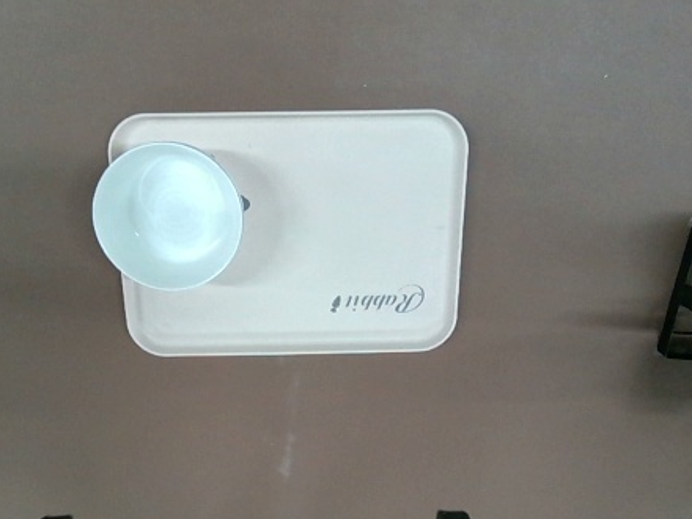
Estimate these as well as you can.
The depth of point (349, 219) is 55 cm.
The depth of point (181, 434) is 59 cm.
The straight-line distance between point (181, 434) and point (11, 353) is 18 cm.
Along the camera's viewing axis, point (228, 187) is 48 cm out.
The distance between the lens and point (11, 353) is 56 cm.
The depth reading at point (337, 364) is 59 cm.
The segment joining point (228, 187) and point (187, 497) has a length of 34 cm.
